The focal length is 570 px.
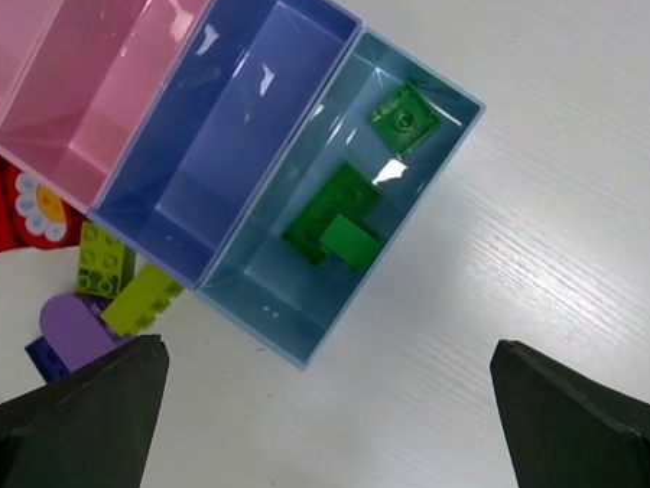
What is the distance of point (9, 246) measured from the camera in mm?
375

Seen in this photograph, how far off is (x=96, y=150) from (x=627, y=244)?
350mm

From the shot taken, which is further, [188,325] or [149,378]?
[188,325]

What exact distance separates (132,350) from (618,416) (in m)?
0.101

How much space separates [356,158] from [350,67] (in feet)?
0.225

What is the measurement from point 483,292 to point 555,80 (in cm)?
13.6

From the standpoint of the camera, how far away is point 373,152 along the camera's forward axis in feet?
1.180

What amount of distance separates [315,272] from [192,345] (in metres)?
0.102

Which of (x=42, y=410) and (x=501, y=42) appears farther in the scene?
(x=501, y=42)

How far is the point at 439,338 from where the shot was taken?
0.365m

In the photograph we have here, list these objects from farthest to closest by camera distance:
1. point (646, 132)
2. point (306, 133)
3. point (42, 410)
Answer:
point (646, 132)
point (306, 133)
point (42, 410)

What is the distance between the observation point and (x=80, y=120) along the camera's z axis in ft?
1.273

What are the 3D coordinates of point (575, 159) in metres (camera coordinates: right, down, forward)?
(0.152, -0.051, 0.344)

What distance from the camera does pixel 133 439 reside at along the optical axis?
4.96 inches

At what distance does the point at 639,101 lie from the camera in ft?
1.104

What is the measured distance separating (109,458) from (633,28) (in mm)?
359

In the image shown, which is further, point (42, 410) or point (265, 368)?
point (265, 368)

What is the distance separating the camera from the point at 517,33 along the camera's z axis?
34.5 centimetres

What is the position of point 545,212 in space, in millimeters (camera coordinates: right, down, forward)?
(136, -19, 349)

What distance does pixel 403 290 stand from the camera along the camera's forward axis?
0.366 m

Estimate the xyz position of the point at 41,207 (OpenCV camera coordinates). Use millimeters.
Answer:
(-183, -23, 369)

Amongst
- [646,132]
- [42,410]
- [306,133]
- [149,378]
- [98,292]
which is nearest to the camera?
[42,410]

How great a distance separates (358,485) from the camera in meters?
0.381
